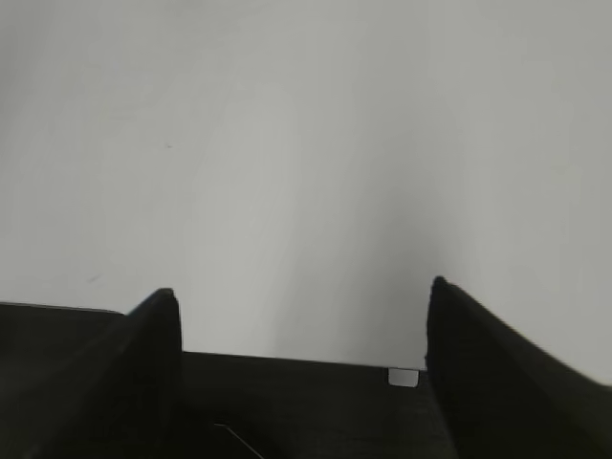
**Question:** Could you tell me how far apart point (133,182) and point (567,198) really are (centimeters)? No need to be exact. Leave out the unit.
**Answer:** 36

**Question:** Can you measure point (287,265) to point (250,19) (centimeters)? No need to be exact. Leave out the unit.
**Answer:** 24

**Question:** What's the camera's distance to point (133,182) (centimeters)? No need to be exact. Leave out the unit.
**Answer:** 39

**Question:** Depth of point (489,319) from the viewer (centimeters)? No need to be exact. Leave out the unit.
**Answer:** 10

**Question:** i need the depth for point (287,265)
Answer in centimeters. No need to be exact. Leave out the unit.
**Answer:** 37

**Question:** Depth reading at point (54,360) (centimeters)? No need to be exact. Leave out the unit.
**Answer:** 34

**Question:** Let me know the depth of point (250,19). Answer in centimeters. No need to be exact. Leave out the unit.
**Answer:** 45

**Question:** What is the distance between point (207,224) and point (54,360), measured point to point (centimeters)? No need to be exact. Leave out the unit.
**Answer:** 15

